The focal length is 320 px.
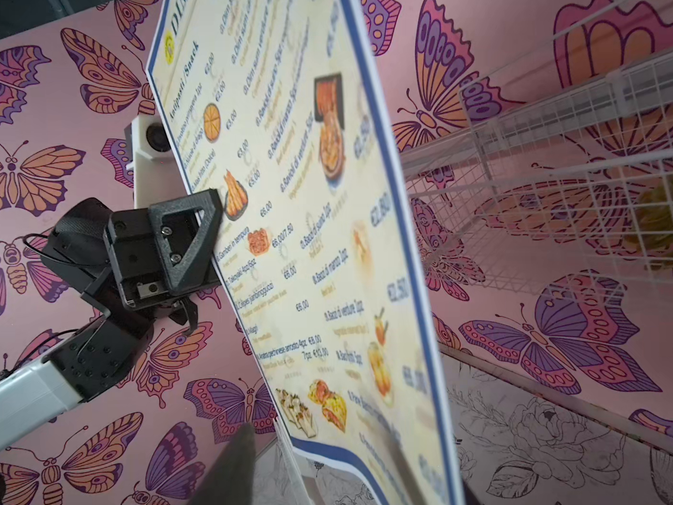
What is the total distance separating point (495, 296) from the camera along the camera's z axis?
534 mm

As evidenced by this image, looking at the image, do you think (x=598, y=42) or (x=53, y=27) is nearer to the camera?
(x=598, y=42)

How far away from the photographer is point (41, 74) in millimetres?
619

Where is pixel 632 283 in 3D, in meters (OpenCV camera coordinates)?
(0.317, 0.032, 0.355)

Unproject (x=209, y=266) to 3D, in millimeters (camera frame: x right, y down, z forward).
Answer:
(-99, 10, 247)

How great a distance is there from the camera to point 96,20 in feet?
2.143

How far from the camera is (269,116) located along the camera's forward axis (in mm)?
136

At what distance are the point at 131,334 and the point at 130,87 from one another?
1.962 feet

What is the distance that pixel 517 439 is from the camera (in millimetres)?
482

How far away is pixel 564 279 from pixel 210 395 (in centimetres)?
74.1

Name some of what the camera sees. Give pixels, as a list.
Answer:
- rack [624, 124]

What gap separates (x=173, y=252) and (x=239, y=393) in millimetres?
649

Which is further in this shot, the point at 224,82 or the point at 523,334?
the point at 523,334

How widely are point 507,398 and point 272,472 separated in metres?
0.481

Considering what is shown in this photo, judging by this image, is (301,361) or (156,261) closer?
(301,361)

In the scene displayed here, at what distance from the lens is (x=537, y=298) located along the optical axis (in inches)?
18.38

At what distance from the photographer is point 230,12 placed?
14.4 centimetres

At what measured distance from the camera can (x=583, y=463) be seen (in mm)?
416
